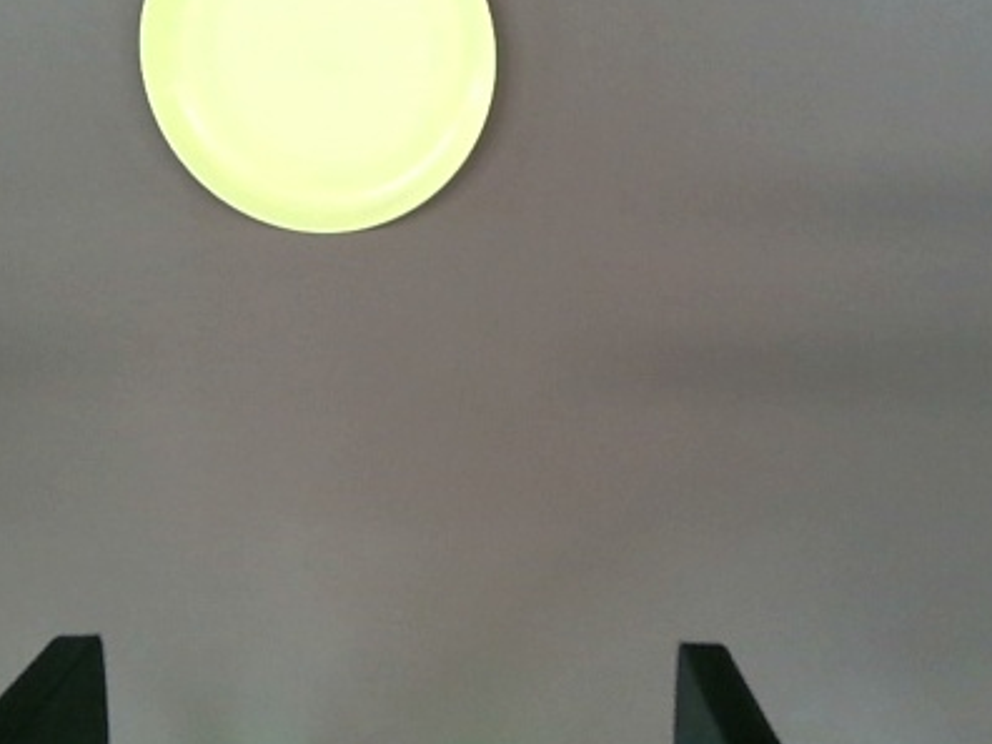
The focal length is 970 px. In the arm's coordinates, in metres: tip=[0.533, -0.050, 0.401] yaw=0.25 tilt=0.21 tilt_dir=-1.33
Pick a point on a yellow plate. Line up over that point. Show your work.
Yellow plate: at (316, 21)
Where the gripper would land: (439, 191)
Gap right in the image: about -0.063 m
Gap up in the image: about 0.092 m
Image right, in the arm's axes = (cos(yaw), sin(yaw)) = (cos(0.25), sin(0.25)) = (0.969, 0.247)
Image up, in the arm's axes = (-sin(yaw), cos(yaw)) = (-0.247, 0.969)
Move = gap right * image right + gap up * image up = -0.063 * (0.969, 0.247) + 0.092 * (-0.247, 0.969) = (-0.084, 0.074) m
New position = tip + move = (0.533, -0.050) + (-0.084, 0.074) = (0.449, 0.024) m
Distance to move = sqrt((-0.084)^2 + 0.074^2) = 0.112 m
Lined up before the move (within 0.02 m)? 0.112 >= 0.02, so no
